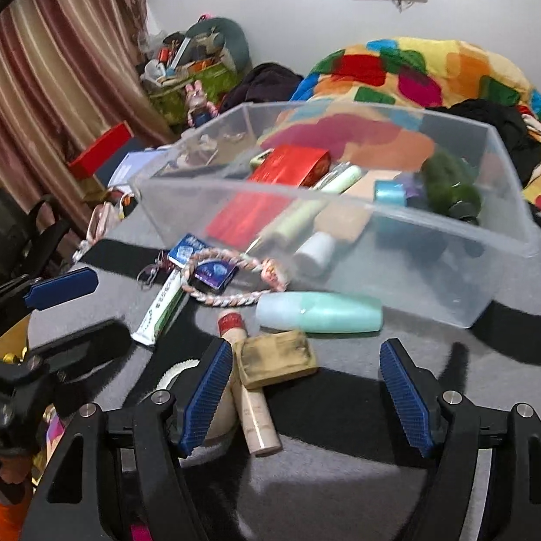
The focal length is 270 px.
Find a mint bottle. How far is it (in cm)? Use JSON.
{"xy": [317, 317], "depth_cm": 14.6}
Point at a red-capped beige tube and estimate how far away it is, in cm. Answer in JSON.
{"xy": [257, 421], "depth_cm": 10.9}
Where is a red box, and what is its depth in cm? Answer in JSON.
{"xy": [101, 149], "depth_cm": 74.8}
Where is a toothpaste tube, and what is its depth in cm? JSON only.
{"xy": [161, 310], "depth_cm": 16.4}
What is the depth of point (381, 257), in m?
0.124
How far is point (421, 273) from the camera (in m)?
0.121
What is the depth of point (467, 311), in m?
0.126
